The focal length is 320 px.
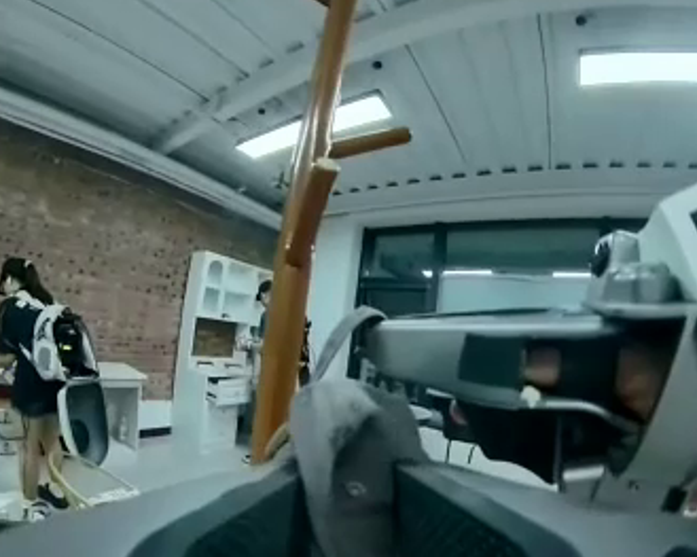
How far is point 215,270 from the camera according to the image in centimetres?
294.9

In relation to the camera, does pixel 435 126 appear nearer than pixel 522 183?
Yes

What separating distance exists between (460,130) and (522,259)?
4.608ft

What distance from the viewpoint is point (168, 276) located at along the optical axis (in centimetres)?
279.1

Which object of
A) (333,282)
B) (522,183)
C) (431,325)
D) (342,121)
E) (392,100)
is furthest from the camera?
(333,282)

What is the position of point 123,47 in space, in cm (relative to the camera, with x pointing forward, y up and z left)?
(153.2, 148.5, 138.5)

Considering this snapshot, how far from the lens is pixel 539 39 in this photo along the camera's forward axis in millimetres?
1327

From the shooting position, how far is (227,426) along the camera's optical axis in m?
2.591

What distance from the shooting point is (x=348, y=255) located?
3.491 metres

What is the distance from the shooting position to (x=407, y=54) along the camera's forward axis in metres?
1.617

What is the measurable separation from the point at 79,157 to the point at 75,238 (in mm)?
662

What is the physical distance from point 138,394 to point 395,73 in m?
2.833

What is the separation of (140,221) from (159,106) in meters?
1.003

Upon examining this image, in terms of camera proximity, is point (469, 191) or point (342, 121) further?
point (469, 191)

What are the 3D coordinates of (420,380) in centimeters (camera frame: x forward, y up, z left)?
(12.3, -4.1, -2.9)

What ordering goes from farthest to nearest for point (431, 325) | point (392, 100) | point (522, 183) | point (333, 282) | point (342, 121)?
point (333, 282)
point (522, 183)
point (392, 100)
point (342, 121)
point (431, 325)

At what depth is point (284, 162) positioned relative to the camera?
9.644 ft

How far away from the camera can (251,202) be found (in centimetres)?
325.0

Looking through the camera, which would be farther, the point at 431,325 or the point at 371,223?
the point at 371,223

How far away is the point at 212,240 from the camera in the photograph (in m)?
3.202

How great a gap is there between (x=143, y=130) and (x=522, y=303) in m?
3.819

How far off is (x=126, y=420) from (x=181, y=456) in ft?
1.823

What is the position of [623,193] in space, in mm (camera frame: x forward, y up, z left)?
(2128, 743, -2250)
